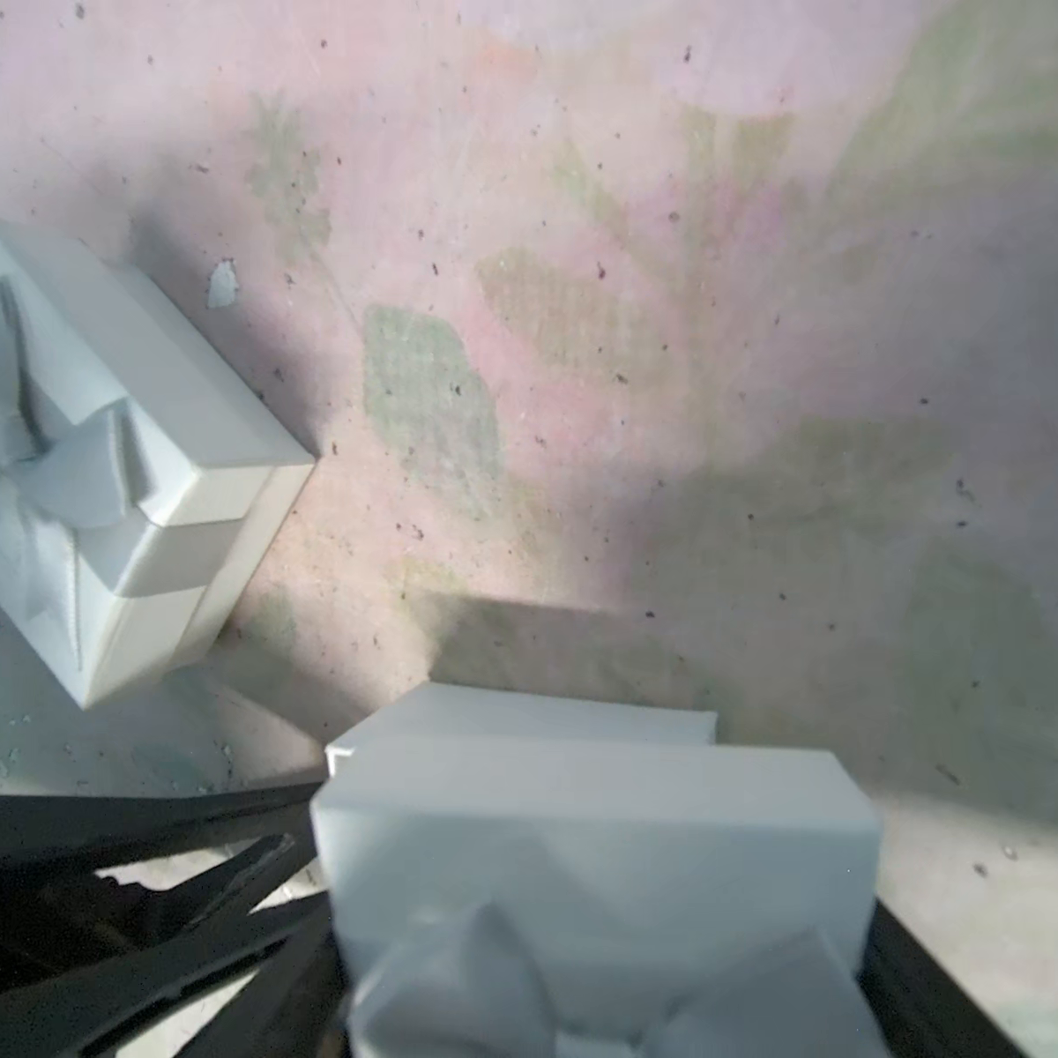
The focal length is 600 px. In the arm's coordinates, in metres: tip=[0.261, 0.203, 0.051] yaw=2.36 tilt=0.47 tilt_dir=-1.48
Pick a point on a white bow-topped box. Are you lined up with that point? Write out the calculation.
White bow-topped box: pixel (108, 475)
Going straight down, the gripper lands at: (651, 765)
Gap right in the image ≈ -0.098 m
Gap up in the image ≈ 0.059 m
Image right, in the arm's axes = (cos(yaw), sin(yaw)) = (cos(2.36), sin(2.36)) = (-0.710, 0.704)
Image up, in the arm's axes = (-sin(yaw), cos(yaw)) = (-0.704, -0.710)
Move = gap right · image right + gap up · image up = -0.098 · (-0.710, 0.704) + 0.059 · (-0.704, -0.710) = (0.028, -0.111) m
New position = tip + move = (0.261, 0.203) + (0.028, -0.111) = (0.289, 0.092) m
Distance to move = √(0.028² + (-0.111)²) = 0.114 m
Lined up (within 0.02 m)? 0.114 ≥ 0.02, so no
